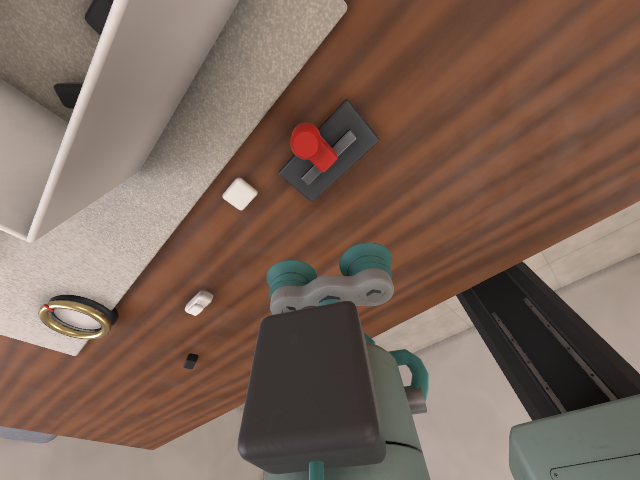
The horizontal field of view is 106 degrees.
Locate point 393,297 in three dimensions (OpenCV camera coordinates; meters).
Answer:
(0.123, 0.096, 0.402)

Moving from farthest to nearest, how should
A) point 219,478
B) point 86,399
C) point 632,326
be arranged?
point 219,478 → point 632,326 → point 86,399

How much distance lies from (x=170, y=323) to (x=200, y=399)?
1.109ft

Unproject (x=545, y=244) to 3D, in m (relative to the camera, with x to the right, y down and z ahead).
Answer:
(0.320, 0.006, 0.342)

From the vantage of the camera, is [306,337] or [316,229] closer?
[306,337]

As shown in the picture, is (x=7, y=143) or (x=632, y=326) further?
(x=632, y=326)

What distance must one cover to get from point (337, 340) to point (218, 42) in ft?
0.79

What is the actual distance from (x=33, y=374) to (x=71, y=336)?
0.28 m

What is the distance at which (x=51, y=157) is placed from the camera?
0.19 metres

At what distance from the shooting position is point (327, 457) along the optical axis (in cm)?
5.2

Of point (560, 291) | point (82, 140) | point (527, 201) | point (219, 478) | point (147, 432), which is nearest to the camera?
point (82, 140)

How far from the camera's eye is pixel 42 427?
71.2 centimetres

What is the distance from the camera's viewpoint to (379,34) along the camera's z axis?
19.8cm

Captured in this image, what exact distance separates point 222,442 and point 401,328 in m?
2.06

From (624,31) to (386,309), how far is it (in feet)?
1.29

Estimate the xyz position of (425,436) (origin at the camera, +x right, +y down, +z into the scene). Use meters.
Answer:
(0.709, 1.320, 1.618)

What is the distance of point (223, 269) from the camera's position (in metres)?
0.35

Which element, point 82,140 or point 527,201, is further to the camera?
point 527,201

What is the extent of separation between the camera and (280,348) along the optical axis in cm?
6.7

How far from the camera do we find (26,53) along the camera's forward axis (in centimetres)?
19.2

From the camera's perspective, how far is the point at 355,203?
11.50 inches

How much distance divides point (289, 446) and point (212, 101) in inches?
9.92

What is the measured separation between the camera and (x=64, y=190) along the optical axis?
14.5 centimetres
